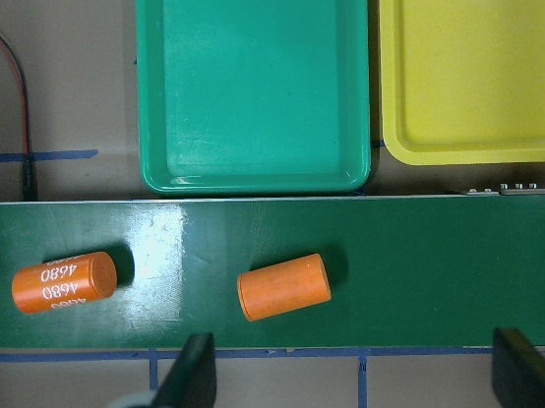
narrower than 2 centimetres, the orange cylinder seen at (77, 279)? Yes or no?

No.

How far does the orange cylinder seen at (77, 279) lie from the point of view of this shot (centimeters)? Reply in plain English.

Looks like 43.4 centimetres.

